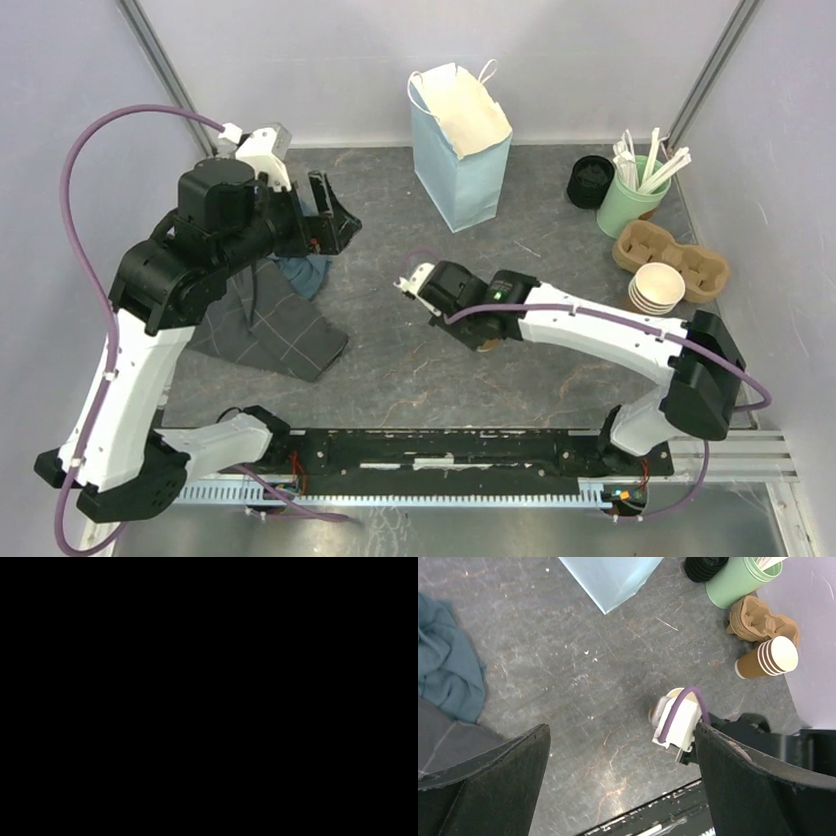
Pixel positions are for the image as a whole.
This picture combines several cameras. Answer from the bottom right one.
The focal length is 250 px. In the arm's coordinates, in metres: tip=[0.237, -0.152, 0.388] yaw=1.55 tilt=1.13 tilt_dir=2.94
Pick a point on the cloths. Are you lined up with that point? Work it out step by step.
Cloths: at (427, 668)
Where the gripper would land if lowered straight down: (554, 746)
Offset right in the picture ≈ -0.206 m
Offset up in the picture ≈ 0.116 m
Picture right, in the arm's axes = (cos(yaw), sin(yaw)) = (cos(1.55), sin(1.55)) = (0.021, 1.000)
Picture up, in the arm's axes = (-sin(yaw), cos(yaw)) = (-1.000, 0.021)
Move = offset right · picture right + offset up · picture up = -0.206 · (0.021, 1.000) + 0.116 · (-1.000, 0.021) = (-0.120, -0.204) m
New position = tip + move = (0.237, -0.152) + (-0.120, -0.204) = (0.117, -0.356) m
Distance to move = √((-0.120)² + (-0.204)²) = 0.237 m
Lined up (within 0.02 m)? 0.237 ≥ 0.02, so no
